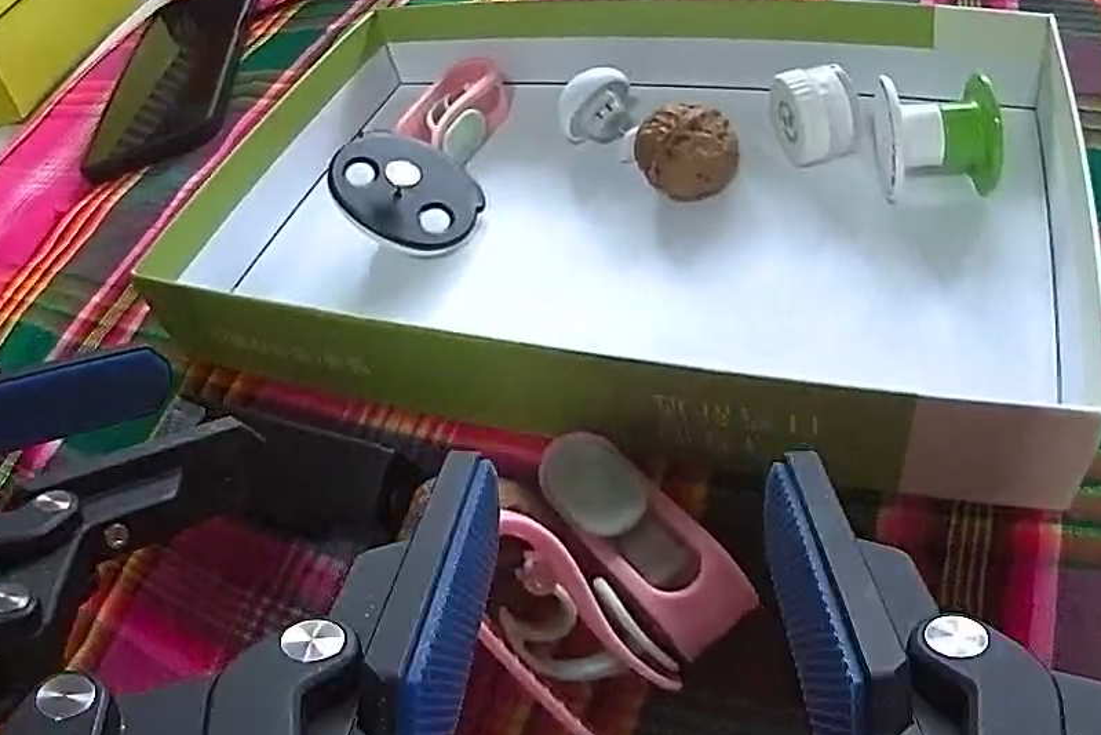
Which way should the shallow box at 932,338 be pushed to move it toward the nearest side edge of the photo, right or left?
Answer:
right
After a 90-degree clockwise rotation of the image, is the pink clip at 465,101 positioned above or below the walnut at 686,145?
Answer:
above
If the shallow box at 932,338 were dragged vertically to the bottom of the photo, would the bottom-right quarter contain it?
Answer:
yes
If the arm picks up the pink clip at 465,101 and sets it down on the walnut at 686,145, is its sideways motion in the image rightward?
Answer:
yes
